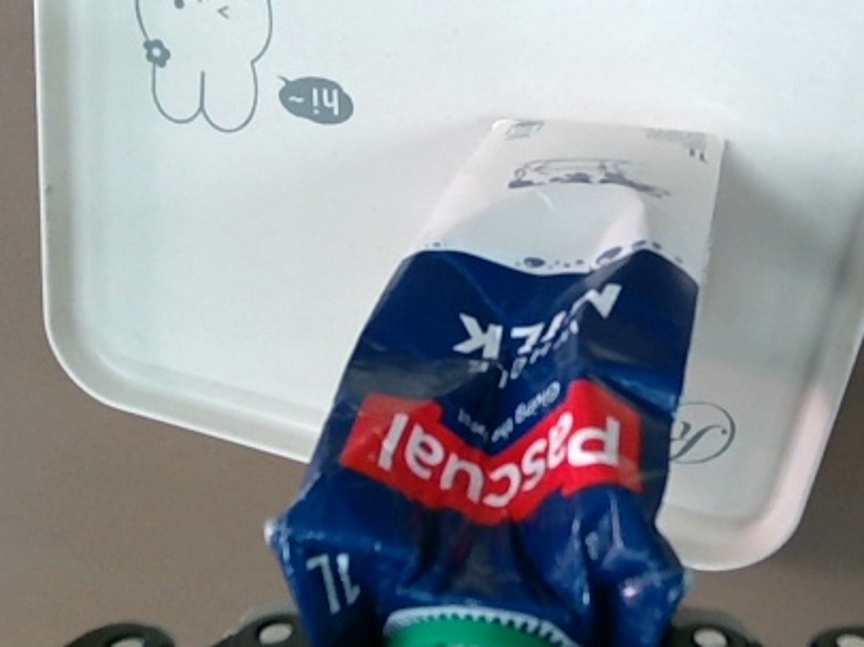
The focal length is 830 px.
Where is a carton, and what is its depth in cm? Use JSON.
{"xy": [509, 396], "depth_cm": 13.1}
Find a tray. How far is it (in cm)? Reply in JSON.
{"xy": [169, 269], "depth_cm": 33.1}
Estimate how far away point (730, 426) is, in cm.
30.2
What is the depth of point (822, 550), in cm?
31.1
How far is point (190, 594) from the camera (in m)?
0.381
